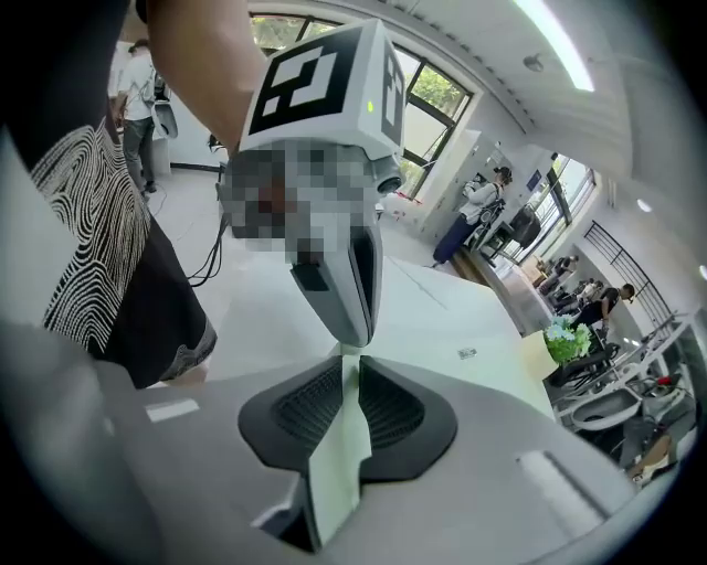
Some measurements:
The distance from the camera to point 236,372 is 13 centimetres.
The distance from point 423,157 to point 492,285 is 242 centimetres.
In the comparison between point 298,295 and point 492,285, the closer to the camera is point 298,295.
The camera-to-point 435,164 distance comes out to 236 centimetres.
